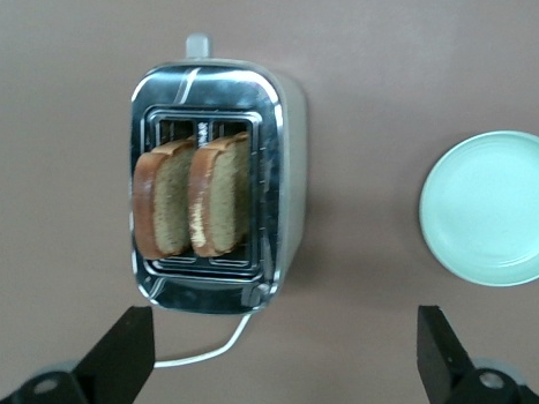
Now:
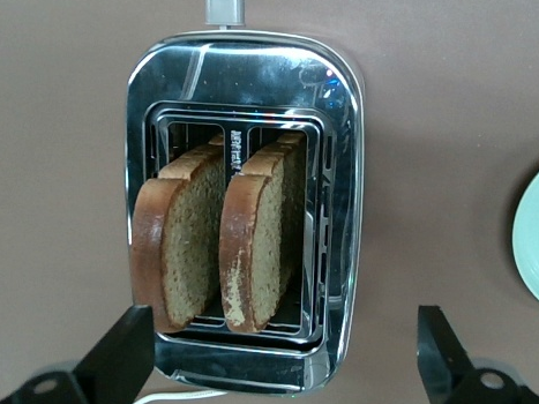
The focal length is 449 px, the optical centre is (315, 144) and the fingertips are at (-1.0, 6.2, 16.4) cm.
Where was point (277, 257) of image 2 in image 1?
[232, 211]
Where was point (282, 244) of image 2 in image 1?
[235, 204]
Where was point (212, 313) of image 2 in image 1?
[187, 255]
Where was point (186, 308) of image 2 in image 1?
[168, 243]
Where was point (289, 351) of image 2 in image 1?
[239, 280]
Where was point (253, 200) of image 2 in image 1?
[209, 161]
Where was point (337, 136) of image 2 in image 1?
[267, 125]
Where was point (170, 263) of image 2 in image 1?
[157, 206]
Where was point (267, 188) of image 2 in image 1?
[221, 157]
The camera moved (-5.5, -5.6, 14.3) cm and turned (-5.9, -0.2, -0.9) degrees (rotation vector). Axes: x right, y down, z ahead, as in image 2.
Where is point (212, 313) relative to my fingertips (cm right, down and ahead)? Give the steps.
Same point in image 1: (187, 255)
Lens distortion: small
Without the rotation = (187, 255) rotated by (5.9, 0.2, 0.9) degrees = (190, 205)
Parallax in y = 205 - 313 = -108 px
Pixels from centre = 205 - 144 = 61 px
Depth = (focal length * move down - pixels from centre * move ahead) / parallax = (449 * (-5.6) - 61 * 14.3) / (-108) = (-2514.4 - 872.3) / (-108) = -3386.7 / (-108) = 31.4 cm
Right of the camera = (x - centre x) * depth / focal length = (212 - 315) * 31.4 / 449 = -7.2 cm
Down from the camera = (y - centre y) * depth / focal length = (313 - 144) * 31.4 / 449 = 11.8 cm
From the fingertips = (right, down, depth) - fingertips = (-7.2, 11.8, 31.4) - (-1.0, 6.2, 16.4) = (-6.2, 5.6, 15.0) cm
Would closing now pinch that exact spot? no
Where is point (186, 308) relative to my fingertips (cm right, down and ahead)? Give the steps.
Same point in image 1: (168, 243)
Lens distortion: small
Without the rotation = (168, 243) rotated by (5.9, 0.2, 0.9) degrees = (171, 193)
Parallax in y = 193 - 308 = -115 px
Pixels from centre = 193 - 144 = 49 px
Depth = (focal length * move down - pixels from centre * move ahead) / parallax = (449 * (-5.6) - 49 * 14.3) / (-115) = (-2514.4 - 700.7) / (-115) = -3215.1 / (-115) = 28.0 cm
Right of the camera = (x - centre x) * depth / focal length = (186 - 315) * 28.0 / 449 = -8.0 cm
Down from the camera = (y - centre y) * depth / focal length = (308 - 144) * 28.0 / 449 = 10.2 cm
From the fingertips = (right, down, depth) - fingertips = (-8.0, 10.2, 28.0) - (-1.0, 6.2, 16.4) = (-7.0, 4.0, 11.6) cm
Would closing now pinch that exact spot? no
